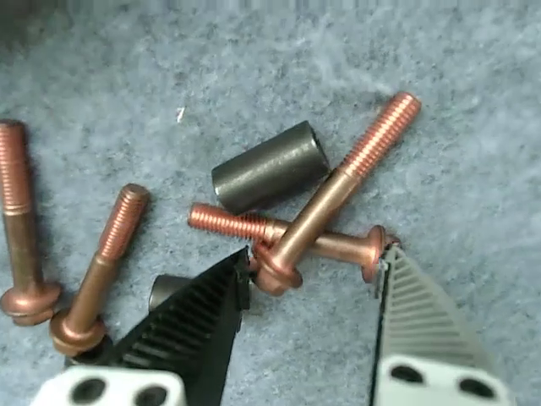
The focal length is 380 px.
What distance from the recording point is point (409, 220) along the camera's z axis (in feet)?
0.447

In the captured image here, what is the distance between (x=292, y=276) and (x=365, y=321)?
5.4 centimetres

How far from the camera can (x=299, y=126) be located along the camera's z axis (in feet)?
0.366

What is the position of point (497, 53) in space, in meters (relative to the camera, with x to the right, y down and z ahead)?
(0.066, -0.043, 0.111)

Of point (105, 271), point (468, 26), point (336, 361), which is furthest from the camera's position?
point (336, 361)

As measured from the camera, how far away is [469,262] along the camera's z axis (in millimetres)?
144

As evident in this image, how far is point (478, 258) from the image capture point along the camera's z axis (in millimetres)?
143

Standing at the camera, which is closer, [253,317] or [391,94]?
[391,94]

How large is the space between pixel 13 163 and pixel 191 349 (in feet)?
0.287

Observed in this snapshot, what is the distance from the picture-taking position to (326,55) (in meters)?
0.113

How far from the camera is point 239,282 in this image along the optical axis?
11.9cm

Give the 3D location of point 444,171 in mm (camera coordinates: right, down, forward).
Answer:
(58, -10, 128)

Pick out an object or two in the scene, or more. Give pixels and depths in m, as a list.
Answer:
- stray bolt (105,253): 0.136 m
- loose sleeve (270,166): 0.113 m
- angled bolt (338,190): 0.117 m
- flat bolt (246,225): 0.131 m
- grey carpet (473,101): 0.117 m

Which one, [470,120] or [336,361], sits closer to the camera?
[470,120]

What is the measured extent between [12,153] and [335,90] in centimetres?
10.4

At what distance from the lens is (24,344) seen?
0.169 m

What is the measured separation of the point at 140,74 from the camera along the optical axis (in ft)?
0.381

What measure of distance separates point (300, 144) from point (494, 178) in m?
0.070
